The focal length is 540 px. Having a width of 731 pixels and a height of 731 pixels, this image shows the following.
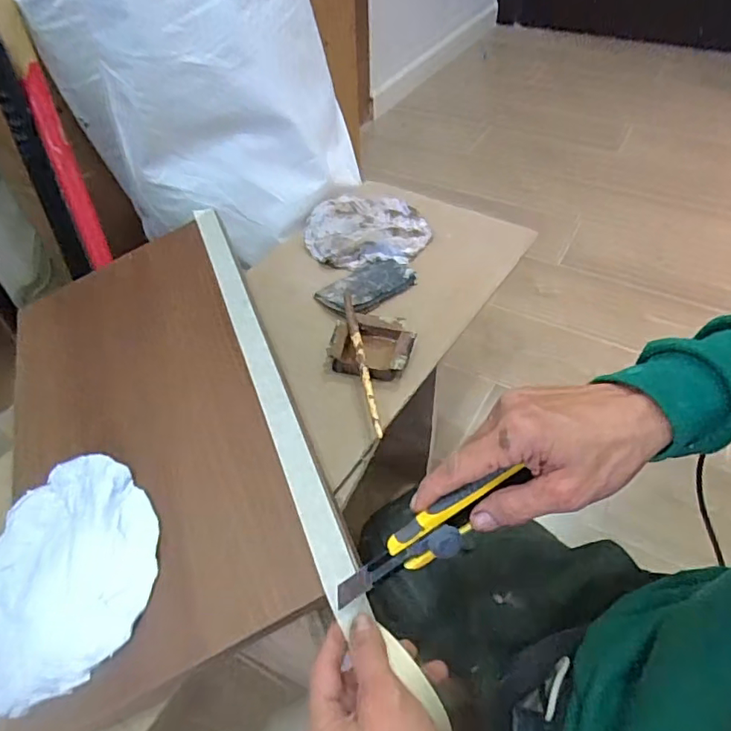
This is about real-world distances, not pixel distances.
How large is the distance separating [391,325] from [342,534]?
0.955ft

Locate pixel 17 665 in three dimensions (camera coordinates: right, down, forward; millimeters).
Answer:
(-247, 213, 383)

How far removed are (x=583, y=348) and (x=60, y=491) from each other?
0.976 metres

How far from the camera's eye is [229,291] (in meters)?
0.547

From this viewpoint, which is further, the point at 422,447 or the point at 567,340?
the point at 567,340

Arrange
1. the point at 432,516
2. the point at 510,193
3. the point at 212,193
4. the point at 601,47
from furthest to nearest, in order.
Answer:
the point at 601,47 > the point at 510,193 > the point at 212,193 > the point at 432,516

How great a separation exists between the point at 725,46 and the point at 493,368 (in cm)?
192.8

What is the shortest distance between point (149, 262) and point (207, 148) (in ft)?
0.618

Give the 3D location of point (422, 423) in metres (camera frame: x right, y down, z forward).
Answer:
(0.088, 0.089, 0.834)

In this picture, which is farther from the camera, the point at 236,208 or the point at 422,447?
the point at 422,447

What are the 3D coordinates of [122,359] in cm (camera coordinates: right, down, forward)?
(-26.4, -0.6, 58.7)

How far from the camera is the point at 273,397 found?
47.9 centimetres

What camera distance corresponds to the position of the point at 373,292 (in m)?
0.675

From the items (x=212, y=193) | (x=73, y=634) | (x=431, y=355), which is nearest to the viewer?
(x=73, y=634)

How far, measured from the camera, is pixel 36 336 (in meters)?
0.598

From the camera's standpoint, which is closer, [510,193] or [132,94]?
[132,94]

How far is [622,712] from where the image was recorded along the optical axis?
13.50 inches

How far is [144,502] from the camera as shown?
44.1cm

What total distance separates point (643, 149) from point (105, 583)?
6.022 ft

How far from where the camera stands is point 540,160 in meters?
1.644

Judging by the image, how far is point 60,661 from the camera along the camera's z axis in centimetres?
37.7

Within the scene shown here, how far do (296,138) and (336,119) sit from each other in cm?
12.6

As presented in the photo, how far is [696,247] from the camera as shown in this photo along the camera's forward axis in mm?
1278
